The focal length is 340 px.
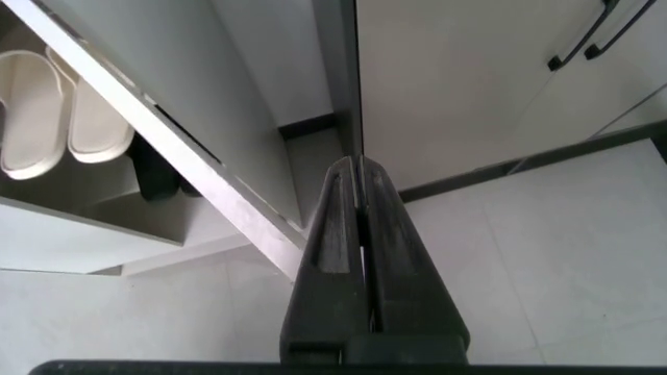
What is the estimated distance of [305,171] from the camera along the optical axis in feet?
3.564

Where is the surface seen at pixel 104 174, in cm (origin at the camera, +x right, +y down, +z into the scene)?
(-46.2, -2.1, 70.0)

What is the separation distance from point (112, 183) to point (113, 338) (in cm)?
56.8

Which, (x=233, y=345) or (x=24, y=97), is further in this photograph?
(x=233, y=345)

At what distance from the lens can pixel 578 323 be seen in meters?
0.906

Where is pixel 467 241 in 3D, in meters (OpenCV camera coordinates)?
(0.392, 0.160, 0.963)

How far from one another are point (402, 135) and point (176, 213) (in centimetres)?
67.4

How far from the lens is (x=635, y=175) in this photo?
0.981m

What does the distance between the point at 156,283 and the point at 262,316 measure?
1.093 ft

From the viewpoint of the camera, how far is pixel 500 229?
0.969 m

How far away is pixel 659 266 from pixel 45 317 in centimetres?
177.8

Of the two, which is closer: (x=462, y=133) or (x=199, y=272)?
(x=462, y=133)

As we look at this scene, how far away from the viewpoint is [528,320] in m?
0.916

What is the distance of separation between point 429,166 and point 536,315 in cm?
58.9

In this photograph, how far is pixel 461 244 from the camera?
96.2 cm

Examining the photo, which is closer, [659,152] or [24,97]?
[24,97]

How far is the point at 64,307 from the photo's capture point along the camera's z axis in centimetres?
103.0

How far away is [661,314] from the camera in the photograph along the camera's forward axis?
0.898m

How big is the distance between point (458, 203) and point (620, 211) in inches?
18.17

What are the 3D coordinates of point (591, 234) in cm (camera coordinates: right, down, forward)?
(74.6, 14.3, 95.5)

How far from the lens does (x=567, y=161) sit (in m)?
0.997
